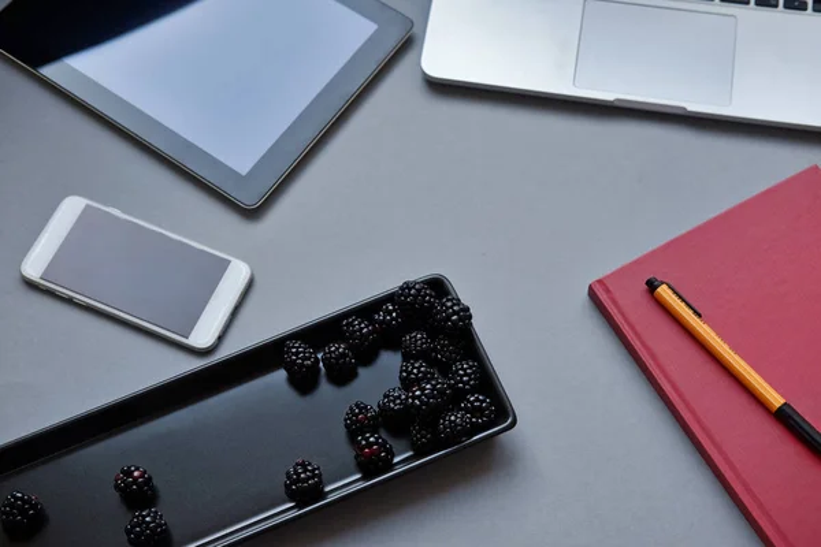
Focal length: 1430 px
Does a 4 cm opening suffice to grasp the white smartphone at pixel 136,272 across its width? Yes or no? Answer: no
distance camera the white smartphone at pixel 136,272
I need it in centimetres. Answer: Roughly 91.4 cm.
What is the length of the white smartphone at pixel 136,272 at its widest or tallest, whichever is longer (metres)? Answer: It measures roughly 0.133 m.
